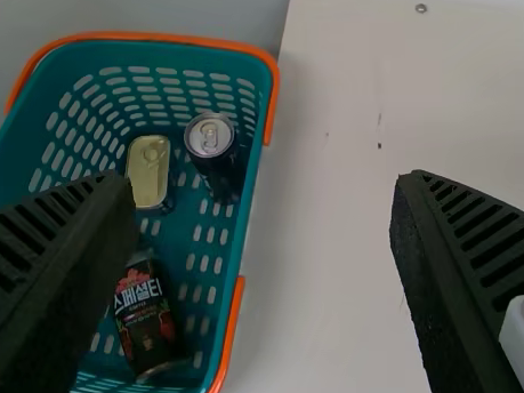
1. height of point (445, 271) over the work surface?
Its height is 351 mm.
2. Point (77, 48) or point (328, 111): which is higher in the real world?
It's point (77, 48).
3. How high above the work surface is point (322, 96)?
It's 0 mm up.
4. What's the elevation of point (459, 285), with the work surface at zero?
Its height is 354 mm.
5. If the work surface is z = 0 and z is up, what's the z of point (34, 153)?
It's 20 mm up.
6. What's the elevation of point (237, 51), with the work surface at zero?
It's 44 mm up.
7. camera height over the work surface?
The camera is at 437 mm.
